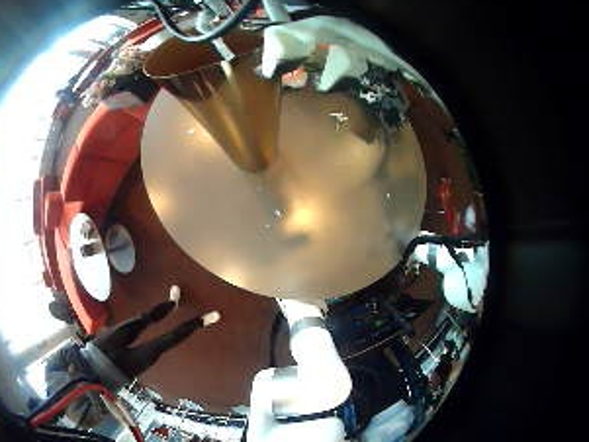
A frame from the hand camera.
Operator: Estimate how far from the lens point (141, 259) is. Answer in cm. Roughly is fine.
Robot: 89 cm
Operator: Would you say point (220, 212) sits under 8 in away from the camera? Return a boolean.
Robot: false
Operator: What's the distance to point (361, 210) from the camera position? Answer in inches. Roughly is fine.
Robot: 14 in
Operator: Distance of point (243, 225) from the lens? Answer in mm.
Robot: 320 mm
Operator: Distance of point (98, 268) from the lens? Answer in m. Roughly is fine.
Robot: 0.39 m
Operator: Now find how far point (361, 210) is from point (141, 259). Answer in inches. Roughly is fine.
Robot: 70 in
